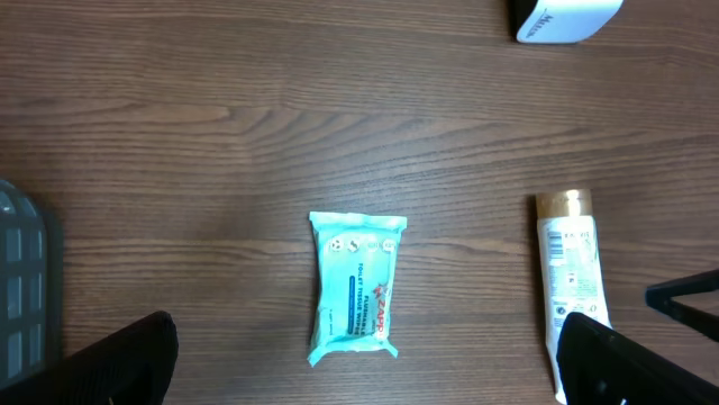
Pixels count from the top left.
To be level with the tube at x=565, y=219, the gripper must still advance 22.0 centimeters.
For the TCP to aim directly at the white scanner, the required in-plane correction is 19.1 centimeters to the right and 7.6 centimeters up.
The separation between the fingertips and the blue packet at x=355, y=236 measures 22.4 centimeters.
